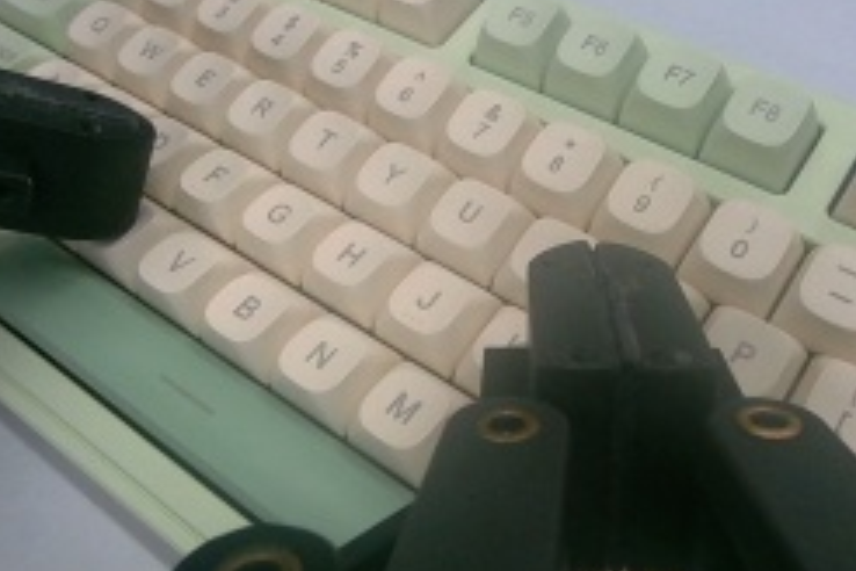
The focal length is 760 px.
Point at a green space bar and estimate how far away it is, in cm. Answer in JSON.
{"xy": [238, 436], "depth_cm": 12.7}
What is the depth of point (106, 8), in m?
0.185
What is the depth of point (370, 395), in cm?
12.8
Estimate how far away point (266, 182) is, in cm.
15.6
